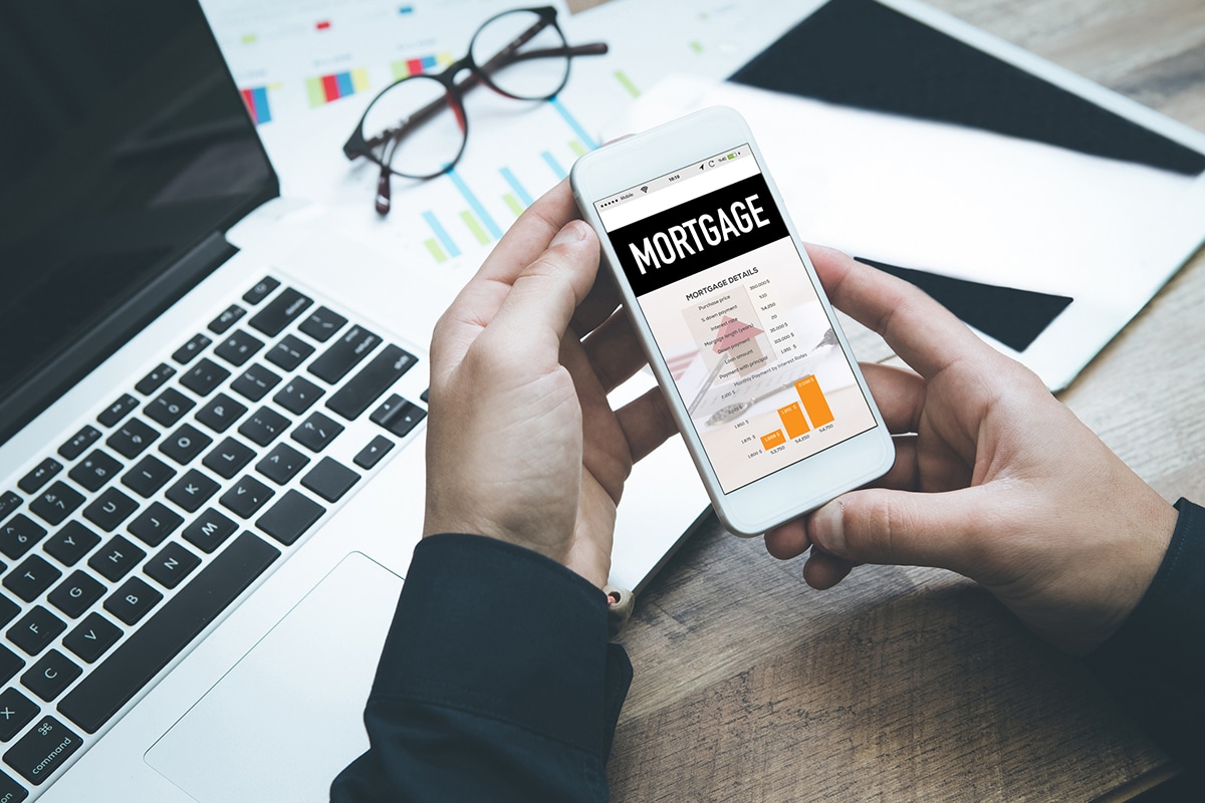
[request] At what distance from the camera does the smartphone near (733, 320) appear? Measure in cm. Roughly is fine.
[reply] It's about 39 cm away.
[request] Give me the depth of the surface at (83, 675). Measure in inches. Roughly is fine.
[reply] It's roughly 15 in from the lens.
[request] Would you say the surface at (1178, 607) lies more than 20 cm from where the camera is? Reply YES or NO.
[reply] YES
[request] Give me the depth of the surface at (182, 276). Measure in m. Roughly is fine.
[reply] I'd say 0.44 m.
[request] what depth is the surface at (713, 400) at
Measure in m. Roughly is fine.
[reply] Maybe 0.38 m.
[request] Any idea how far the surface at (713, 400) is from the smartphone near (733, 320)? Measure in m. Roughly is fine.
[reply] Somewhere around 0.03 m.
